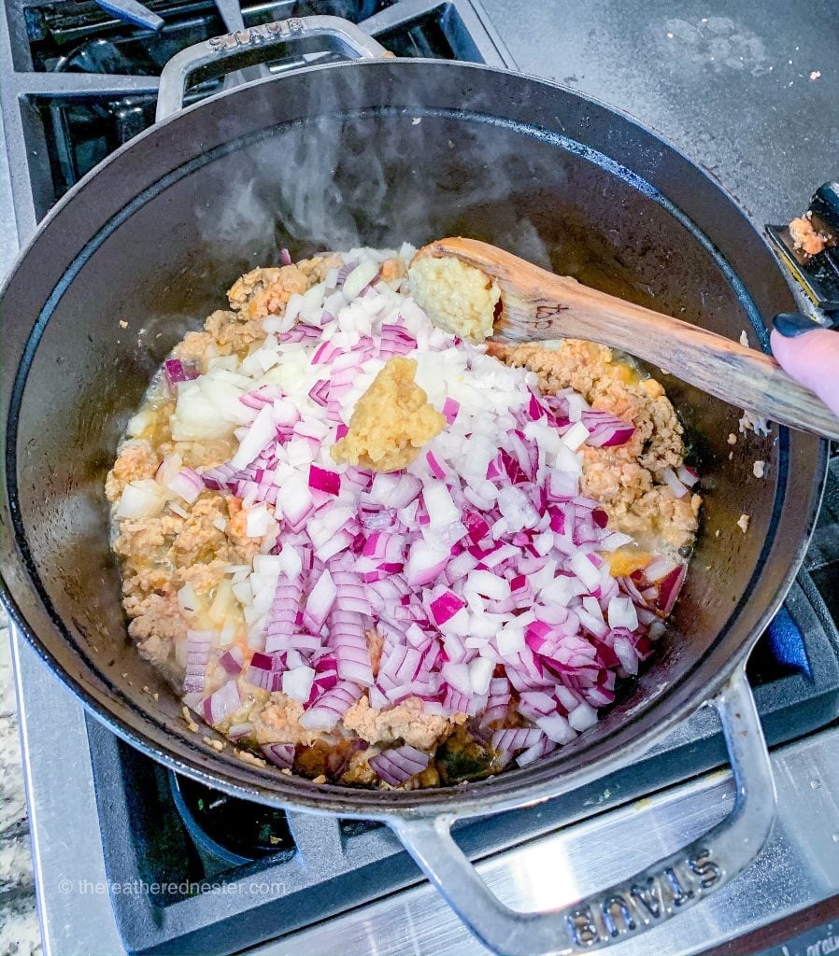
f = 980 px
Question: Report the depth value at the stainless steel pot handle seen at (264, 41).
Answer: 45.8 cm

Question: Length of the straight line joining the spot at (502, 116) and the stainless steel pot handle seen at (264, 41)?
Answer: 11.8 cm

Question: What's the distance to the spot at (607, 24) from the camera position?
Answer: 59.3 cm

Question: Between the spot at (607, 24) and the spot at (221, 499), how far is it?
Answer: 37.3 cm

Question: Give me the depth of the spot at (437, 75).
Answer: 46.9 cm

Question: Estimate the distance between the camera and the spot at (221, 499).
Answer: 48.1 cm

